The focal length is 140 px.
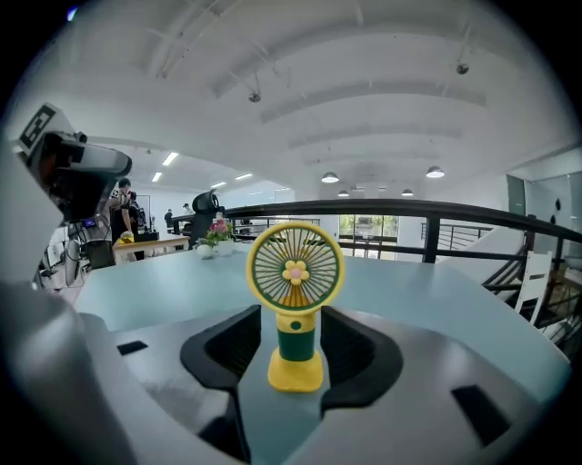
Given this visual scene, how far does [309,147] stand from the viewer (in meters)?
4.14

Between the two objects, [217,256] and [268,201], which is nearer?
[217,256]

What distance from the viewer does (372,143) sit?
3.53m

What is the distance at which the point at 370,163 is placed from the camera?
4.55m

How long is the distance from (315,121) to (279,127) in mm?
990

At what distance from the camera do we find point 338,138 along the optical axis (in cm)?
351.5

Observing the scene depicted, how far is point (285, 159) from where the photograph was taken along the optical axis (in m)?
4.36

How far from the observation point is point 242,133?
282.6cm

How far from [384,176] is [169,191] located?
916.9 centimetres

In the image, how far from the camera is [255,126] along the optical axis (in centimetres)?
308.8

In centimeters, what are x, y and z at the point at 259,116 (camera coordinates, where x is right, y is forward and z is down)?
(-78.5, 277.9, -305.5)

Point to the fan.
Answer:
(296, 304)

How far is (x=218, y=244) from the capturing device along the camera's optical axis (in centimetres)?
53.9

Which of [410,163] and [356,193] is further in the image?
[356,193]

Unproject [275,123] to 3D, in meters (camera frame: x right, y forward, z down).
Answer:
(-0.396, 3.081, -3.058)

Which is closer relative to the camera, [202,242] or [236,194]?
[202,242]

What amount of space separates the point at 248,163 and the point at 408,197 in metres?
6.49

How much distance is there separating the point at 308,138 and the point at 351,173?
99.65 inches
